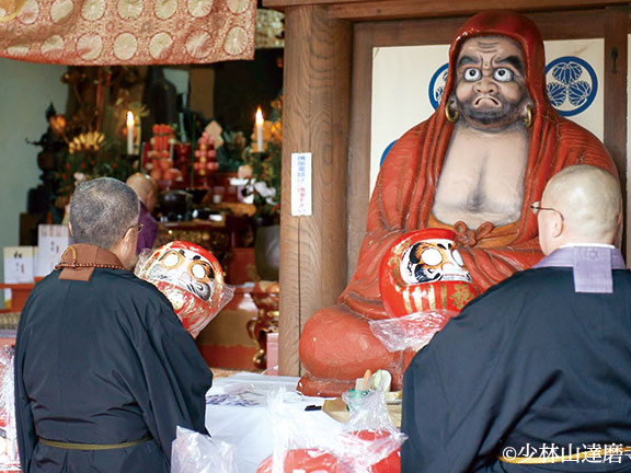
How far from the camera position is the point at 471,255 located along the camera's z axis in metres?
3.07

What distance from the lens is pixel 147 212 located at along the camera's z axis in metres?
4.90

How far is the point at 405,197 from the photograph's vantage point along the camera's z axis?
11.3ft

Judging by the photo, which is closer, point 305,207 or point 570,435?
point 570,435

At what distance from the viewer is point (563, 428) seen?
5.68 feet

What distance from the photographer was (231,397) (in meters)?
2.98

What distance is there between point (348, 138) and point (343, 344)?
129cm

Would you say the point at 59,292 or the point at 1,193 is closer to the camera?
the point at 59,292

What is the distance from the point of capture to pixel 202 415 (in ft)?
6.89

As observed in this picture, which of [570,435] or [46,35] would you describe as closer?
[570,435]

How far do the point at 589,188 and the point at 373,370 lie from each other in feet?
4.63

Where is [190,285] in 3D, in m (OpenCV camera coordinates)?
(-0.39, 0.15, 2.64)

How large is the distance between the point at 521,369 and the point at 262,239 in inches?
161

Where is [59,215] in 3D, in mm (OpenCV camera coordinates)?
(-2346, -196, 7699)

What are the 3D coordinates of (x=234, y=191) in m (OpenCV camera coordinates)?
(-0.71, -0.40, 7.37)

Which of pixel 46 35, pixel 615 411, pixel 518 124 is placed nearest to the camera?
pixel 615 411

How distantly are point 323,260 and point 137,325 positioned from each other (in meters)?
1.91

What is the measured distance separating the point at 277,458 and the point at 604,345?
2.47 ft

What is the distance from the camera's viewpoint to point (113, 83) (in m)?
8.00

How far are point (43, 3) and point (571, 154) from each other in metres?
2.55

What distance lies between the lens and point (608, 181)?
5.75 feet

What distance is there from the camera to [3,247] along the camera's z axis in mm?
7312

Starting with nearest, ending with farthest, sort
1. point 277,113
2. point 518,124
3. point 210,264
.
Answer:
point 210,264
point 518,124
point 277,113
